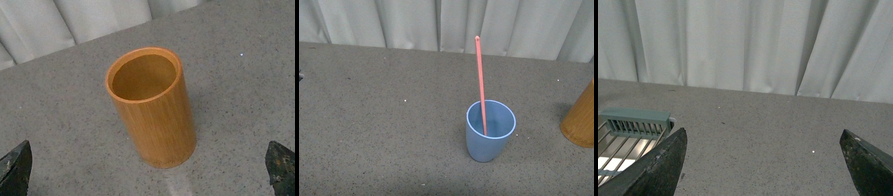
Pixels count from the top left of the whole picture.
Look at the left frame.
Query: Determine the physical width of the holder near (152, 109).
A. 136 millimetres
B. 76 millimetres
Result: B
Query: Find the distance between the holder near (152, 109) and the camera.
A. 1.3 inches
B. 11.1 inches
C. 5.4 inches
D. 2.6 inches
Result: B
